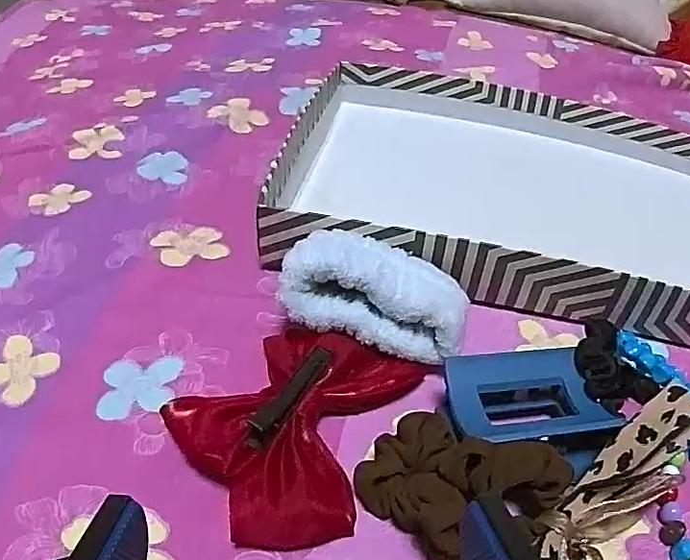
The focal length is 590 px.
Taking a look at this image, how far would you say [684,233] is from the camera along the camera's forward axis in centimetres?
36.9

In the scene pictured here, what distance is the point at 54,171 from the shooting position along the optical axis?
0.383m

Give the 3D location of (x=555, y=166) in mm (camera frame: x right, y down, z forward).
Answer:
(157, -87, 417)

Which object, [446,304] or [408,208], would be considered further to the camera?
[408,208]

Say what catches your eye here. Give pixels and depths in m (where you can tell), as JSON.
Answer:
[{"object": "red bow clip", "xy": [292, 428], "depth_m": 0.213}, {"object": "empty striped box", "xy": [638, 293], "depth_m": 0.266}, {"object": "brown scrunchie", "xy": [427, 475], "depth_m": 0.193}, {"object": "leopard ribbon", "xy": [638, 447], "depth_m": 0.189}, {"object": "white fluffy band", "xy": [370, 293]}]

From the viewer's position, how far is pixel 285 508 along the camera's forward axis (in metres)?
0.188

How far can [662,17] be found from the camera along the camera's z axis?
0.881 m

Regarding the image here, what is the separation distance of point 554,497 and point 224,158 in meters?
0.305

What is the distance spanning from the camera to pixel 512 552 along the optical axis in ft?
0.282

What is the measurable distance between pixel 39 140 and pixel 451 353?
1.174 ft

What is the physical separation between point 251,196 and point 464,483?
233 millimetres

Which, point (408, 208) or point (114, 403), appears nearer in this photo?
point (114, 403)

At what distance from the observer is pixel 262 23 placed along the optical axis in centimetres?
67.1

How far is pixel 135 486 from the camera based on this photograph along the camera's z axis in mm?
205

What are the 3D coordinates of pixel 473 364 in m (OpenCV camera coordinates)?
(0.051, 0.033, 0.229)

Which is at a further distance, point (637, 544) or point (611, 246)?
point (611, 246)

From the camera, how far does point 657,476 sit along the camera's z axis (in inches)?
7.44

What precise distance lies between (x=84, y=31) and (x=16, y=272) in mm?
469
